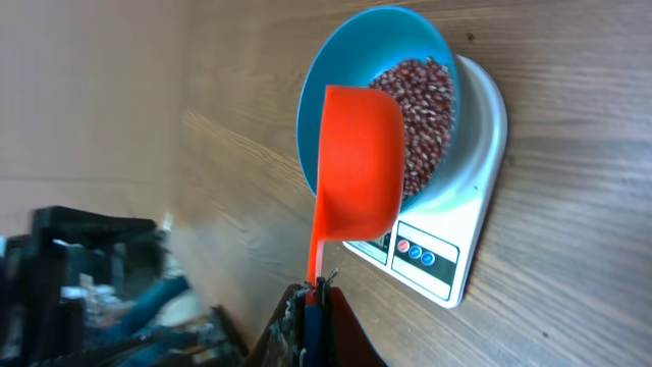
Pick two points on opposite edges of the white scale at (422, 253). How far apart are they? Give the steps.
True size ≈ 18.7 cm
Edges: (398, 279), (504, 105)
Size in pixels = √((504 − 398)² + (279 − 105)²) = 204 px
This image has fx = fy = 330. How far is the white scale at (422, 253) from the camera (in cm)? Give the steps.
Distance = focal length × true size ÷ size in pixels = 330 × 18.7 ÷ 204 = 30.2 cm
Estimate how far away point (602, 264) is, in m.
0.224
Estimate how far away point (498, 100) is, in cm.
25.9
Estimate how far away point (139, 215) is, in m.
0.952
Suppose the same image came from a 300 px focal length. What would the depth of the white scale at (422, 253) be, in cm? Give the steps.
Distance = focal length × true size ÷ size in pixels = 300 × 18.7 ÷ 204 = 27.5 cm
